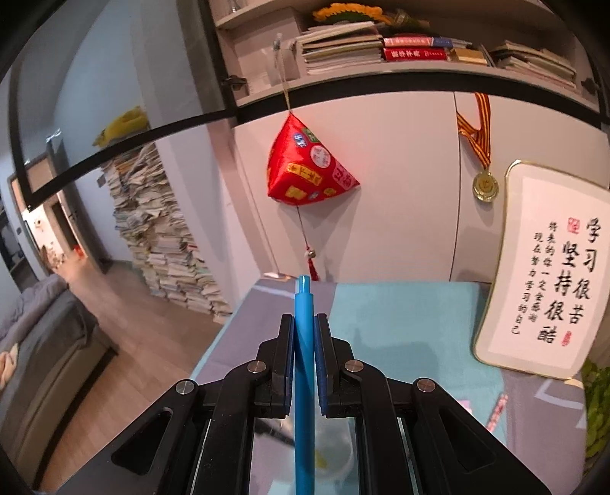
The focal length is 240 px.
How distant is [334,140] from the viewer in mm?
452

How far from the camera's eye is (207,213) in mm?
630

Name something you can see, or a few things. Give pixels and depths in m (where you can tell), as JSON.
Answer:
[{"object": "blue pen", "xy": [304, 366], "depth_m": 0.105}, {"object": "framed calligraphy board", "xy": [541, 274]}]

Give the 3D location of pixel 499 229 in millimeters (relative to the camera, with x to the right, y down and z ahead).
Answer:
(465, -74, 409)

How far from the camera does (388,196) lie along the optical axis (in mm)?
486

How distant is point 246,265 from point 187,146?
39.2cm

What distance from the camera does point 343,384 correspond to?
0.243 ft

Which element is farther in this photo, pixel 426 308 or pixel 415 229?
pixel 415 229

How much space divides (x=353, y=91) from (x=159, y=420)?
1.784 ft

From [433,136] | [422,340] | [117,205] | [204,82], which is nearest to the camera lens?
[422,340]

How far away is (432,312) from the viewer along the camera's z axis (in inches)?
11.95

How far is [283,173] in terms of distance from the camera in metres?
0.38

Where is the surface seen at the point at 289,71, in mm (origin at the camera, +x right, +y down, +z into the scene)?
(-32, -448, 424)

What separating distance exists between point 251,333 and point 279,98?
19.84 inches

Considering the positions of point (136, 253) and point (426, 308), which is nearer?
point (426, 308)

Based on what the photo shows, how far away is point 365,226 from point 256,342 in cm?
37.2

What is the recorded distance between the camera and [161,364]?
0.96 m

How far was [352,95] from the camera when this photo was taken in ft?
1.28
